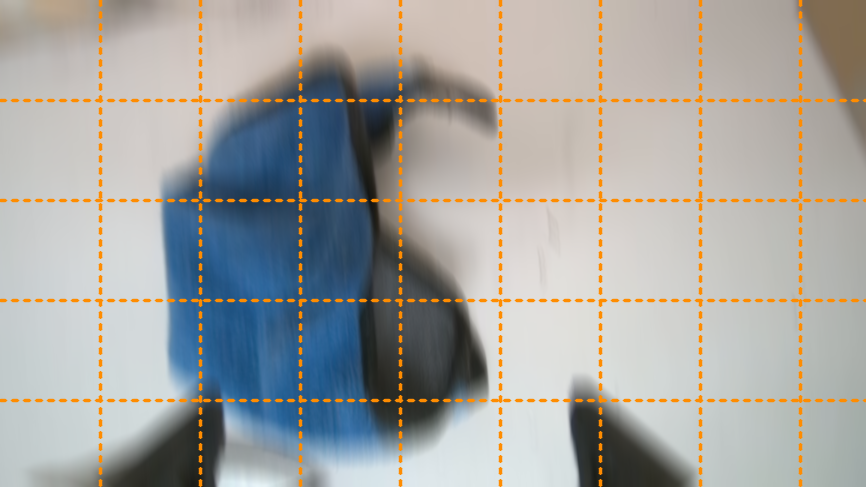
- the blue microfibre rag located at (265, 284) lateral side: left
